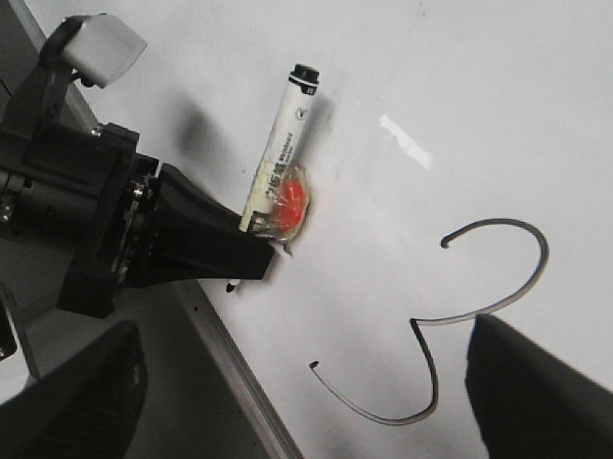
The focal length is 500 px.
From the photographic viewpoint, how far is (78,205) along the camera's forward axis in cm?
23.3

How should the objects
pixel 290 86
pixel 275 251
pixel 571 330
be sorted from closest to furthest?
pixel 571 330 → pixel 290 86 → pixel 275 251

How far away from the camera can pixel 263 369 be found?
11.93 inches

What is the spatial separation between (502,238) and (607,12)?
0.095 metres

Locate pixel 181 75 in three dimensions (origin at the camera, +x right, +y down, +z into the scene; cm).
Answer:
(-9.5, -11.8, 38.2)

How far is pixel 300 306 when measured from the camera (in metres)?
0.286

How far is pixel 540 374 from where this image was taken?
86mm

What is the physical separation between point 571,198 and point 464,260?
0.050 m

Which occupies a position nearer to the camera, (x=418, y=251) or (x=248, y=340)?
(x=418, y=251)

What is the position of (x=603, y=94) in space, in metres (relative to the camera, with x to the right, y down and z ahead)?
(0.113, -0.051, 0.190)

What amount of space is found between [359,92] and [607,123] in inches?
4.71

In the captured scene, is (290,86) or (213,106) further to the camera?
(213,106)

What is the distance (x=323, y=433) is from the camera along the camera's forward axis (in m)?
0.270

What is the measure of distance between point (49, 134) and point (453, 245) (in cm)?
19.4

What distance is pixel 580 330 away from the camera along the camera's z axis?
191mm

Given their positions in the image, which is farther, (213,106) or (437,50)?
(213,106)

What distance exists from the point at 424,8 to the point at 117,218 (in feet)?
0.581

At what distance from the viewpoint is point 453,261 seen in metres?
0.226

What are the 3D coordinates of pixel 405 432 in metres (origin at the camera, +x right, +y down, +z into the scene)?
(0.047, 0.095, 0.239)

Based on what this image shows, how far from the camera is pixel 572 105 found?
0.645 feet

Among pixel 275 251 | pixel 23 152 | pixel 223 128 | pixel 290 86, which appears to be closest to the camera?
pixel 23 152

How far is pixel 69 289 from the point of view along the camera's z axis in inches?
8.08

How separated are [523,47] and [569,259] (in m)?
0.090
